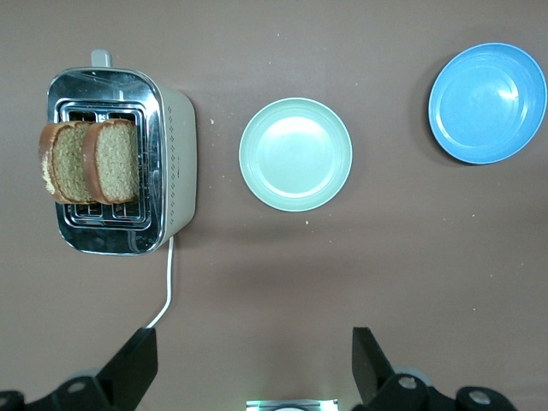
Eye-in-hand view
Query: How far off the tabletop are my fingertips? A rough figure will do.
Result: I'd estimate 466 millimetres.
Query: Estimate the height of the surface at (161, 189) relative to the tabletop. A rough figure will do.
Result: Its height is 177 millimetres.
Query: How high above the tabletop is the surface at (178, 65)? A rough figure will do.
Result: It's 0 millimetres up.
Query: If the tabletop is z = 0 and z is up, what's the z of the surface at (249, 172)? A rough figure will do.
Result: It's 17 millimetres up.
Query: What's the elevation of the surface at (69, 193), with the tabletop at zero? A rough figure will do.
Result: It's 211 millimetres up.
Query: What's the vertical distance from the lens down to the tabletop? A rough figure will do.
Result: The camera is at 615 millimetres.
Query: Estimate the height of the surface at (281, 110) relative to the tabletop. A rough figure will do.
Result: It's 15 millimetres up.
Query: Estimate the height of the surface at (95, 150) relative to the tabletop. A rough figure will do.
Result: Its height is 231 millimetres.
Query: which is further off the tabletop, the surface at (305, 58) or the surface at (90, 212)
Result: It's the surface at (90, 212).
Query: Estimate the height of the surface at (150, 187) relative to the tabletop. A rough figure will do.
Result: It's 179 millimetres up.
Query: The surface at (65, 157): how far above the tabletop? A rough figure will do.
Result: Its height is 214 millimetres.
